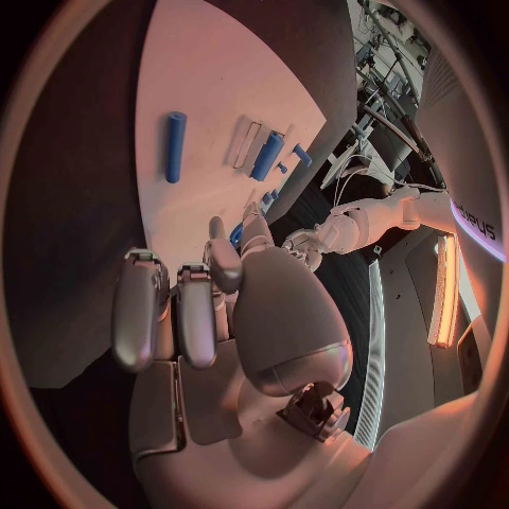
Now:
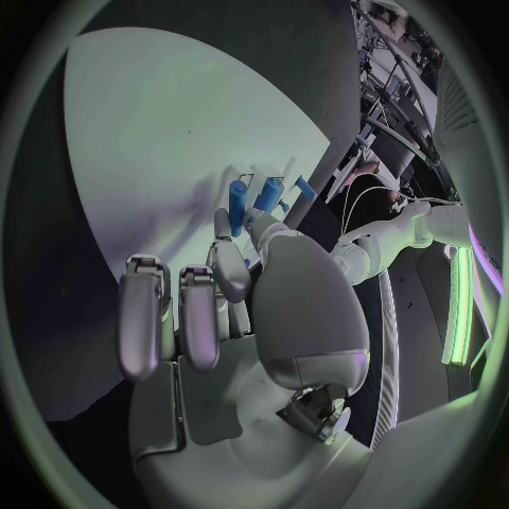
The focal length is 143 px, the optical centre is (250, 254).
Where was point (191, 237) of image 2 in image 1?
[205, 171]
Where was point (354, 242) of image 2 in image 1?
[345, 213]
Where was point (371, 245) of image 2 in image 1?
[361, 217]
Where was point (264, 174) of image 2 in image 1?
[269, 127]
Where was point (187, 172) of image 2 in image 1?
[214, 109]
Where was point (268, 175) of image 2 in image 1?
[272, 129]
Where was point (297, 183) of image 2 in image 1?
[295, 151]
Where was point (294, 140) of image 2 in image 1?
[294, 108]
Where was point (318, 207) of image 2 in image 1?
[312, 192]
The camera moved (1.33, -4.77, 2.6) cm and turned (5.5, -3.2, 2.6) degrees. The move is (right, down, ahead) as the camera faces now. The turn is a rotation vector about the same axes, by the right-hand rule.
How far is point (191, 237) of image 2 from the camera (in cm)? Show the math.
In image 1: (205, 171)
Lens distortion: too large to triangulate
Depth ≈ 14.0 cm
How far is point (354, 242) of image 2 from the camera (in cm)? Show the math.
In image 1: (345, 213)
Lens distortion: too large to triangulate
Depth ≈ 31.2 cm
